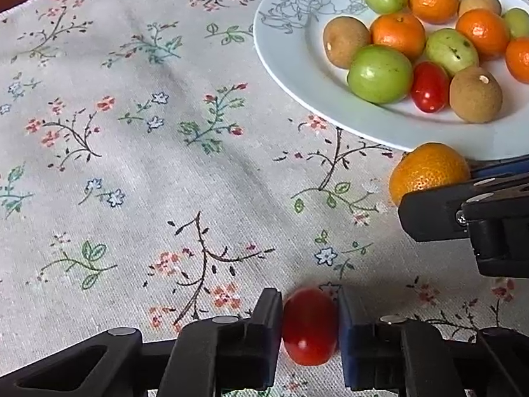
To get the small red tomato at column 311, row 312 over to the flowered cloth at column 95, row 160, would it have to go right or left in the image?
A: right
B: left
B: left
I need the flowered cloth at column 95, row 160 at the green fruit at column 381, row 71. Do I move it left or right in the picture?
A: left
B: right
B: right
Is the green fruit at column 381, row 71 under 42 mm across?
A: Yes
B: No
A: Yes
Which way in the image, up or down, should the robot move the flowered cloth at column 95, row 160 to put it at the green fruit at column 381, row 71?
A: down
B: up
B: up
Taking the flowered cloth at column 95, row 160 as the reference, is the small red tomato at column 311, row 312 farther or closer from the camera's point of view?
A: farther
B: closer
B: closer
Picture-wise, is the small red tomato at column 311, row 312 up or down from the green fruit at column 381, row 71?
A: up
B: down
B: down
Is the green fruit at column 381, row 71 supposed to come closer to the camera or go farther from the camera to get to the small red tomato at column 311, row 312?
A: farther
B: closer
B: closer
